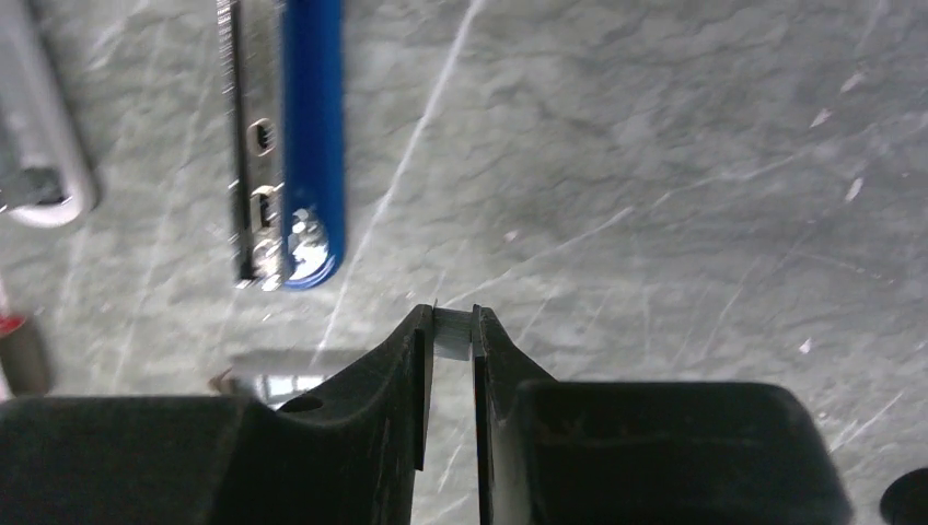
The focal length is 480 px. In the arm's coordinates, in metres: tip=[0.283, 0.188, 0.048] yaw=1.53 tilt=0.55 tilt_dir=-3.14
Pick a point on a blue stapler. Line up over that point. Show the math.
Blue stapler: at (311, 143)
Going straight down, the gripper lands at: (462, 272)
Error right in the image ≈ -0.051 m
Error up in the image ≈ 0.051 m
Image right, in the arm's axes = (cos(yaw), sin(yaw)) = (cos(1.53), sin(1.53)) = (0.041, 0.999)
Image up, in the arm's axes = (-sin(yaw), cos(yaw)) = (-0.999, 0.041)
Move = error right × image right + error up × image up = -0.051 × (0.041, 0.999) + 0.051 × (-0.999, 0.041) = (-0.053, -0.049) m
Goal = tip + move = (0.283, 0.188) + (-0.053, -0.049) = (0.230, 0.139) m
Length of the move = √((-0.053)² + (-0.049)²) = 0.072 m
Already lined up (within 0.02 m)? 0.072 ≥ 0.02, so no
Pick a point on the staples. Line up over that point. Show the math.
Staples: at (454, 334)
Going straight down, the gripper lands at: (462, 272)
Error right in the image ≈ 0.000 m
Error up in the image ≈ -0.005 m
Image right, in the arm's axes = (cos(yaw), sin(yaw)) = (cos(1.53), sin(1.53)) = (0.041, 0.999)
Image up, in the arm's axes = (-sin(yaw), cos(yaw)) = (-0.999, 0.041)
Move = error right × image right + error up × image up = 0.000 × (0.041, 0.999) + (-0.005) × (-0.999, 0.041) = (0.005, 0.000) m
Goal = tip + move = (0.283, 0.188) + (0.005, 0.000) = (0.288, 0.188) m
Length of the move = √(0.005² + 0.000²) = 0.005 m
Already lined up (within 0.02 m)? 0.005 < 0.02, so yes
